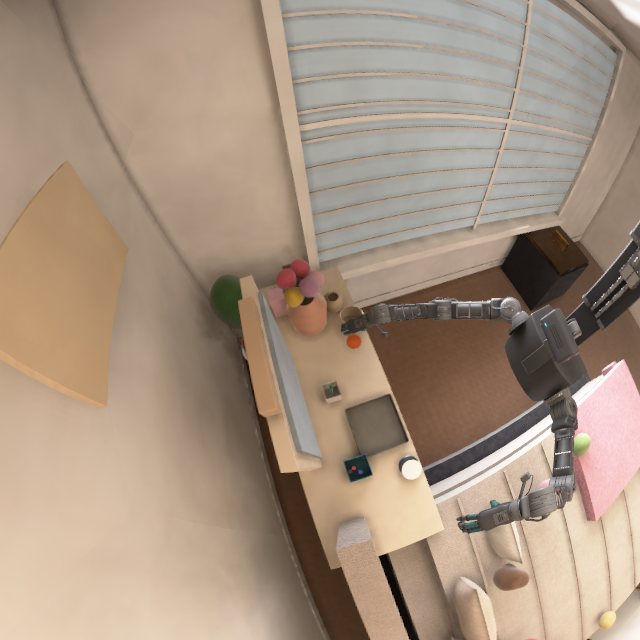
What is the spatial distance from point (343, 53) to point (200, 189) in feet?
2.81

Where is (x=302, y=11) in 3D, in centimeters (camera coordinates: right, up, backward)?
(-6.0, 106.4, -51.3)

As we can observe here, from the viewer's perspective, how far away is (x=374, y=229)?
5.153 ft

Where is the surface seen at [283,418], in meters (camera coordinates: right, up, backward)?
(-0.082, -0.221, -0.588)

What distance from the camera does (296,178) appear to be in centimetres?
111.0

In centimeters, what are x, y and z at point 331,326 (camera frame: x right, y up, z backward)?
(6.0, -3.4, -143.3)

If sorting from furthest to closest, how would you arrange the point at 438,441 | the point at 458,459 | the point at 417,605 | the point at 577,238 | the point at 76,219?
the point at 577,238, the point at 438,441, the point at 458,459, the point at 417,605, the point at 76,219

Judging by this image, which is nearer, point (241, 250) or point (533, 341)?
point (533, 341)

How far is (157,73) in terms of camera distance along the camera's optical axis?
0.59 metres

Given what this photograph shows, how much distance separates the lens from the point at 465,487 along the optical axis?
1.02 metres

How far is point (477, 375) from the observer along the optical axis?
77.14 inches

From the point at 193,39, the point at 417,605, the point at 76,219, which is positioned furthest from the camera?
the point at 417,605

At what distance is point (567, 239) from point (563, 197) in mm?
439

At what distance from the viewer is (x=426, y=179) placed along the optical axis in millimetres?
1330

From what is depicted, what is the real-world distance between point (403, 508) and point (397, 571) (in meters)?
0.42

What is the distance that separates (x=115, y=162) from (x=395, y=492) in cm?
181.4

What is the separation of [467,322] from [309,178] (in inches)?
72.51

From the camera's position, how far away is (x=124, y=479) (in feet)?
1.59

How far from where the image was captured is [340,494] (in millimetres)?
1013

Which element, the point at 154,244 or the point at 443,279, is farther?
the point at 443,279

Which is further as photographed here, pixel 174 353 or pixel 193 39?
pixel 174 353

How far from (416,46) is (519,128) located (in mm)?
918

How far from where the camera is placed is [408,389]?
77.91 inches
